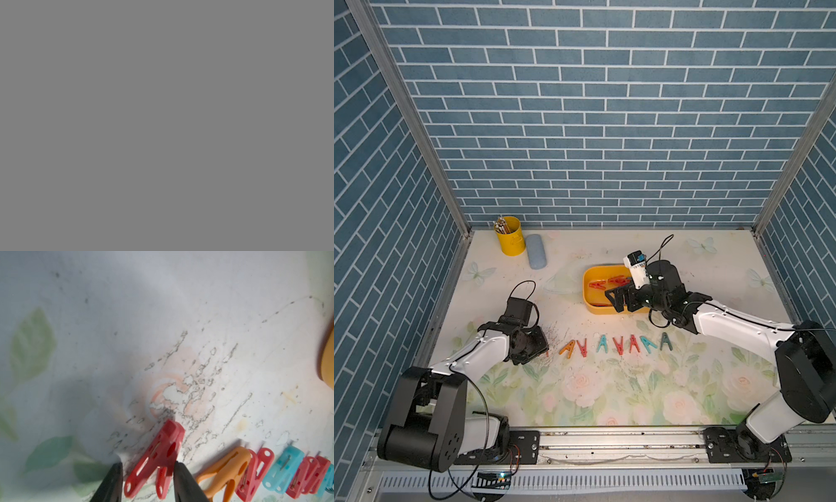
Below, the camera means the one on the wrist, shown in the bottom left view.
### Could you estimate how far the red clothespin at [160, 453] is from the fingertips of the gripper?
13 mm

